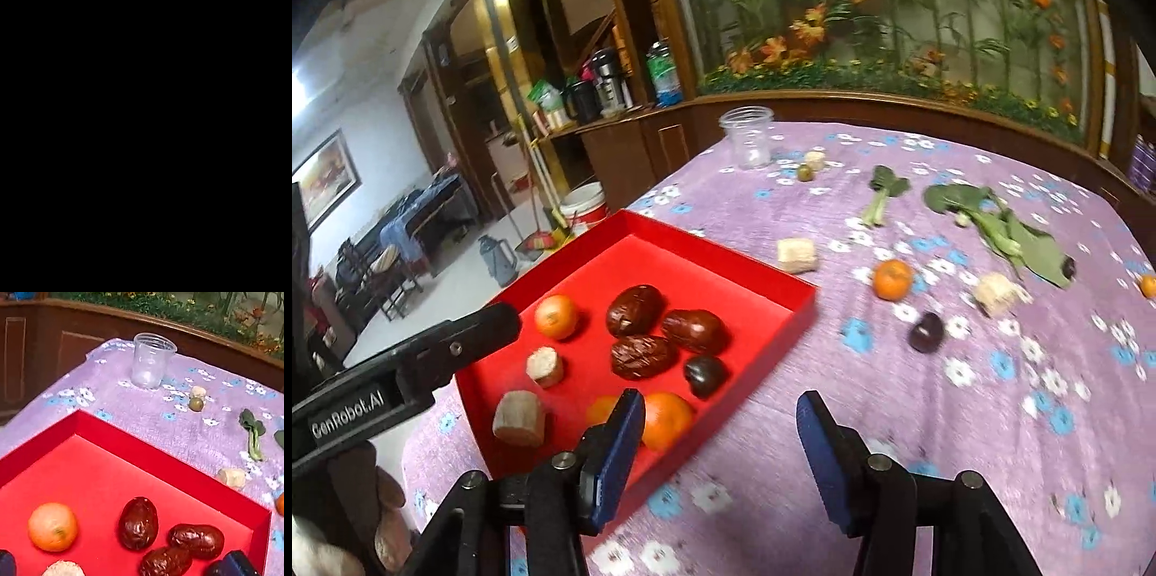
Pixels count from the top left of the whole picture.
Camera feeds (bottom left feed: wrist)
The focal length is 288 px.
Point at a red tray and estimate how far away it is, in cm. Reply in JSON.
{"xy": [22, 458], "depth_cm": 25.2}
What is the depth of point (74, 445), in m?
0.309
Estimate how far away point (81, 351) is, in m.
1.346
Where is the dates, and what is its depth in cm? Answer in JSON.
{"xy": [138, 524], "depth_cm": 21.9}
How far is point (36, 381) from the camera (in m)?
1.508
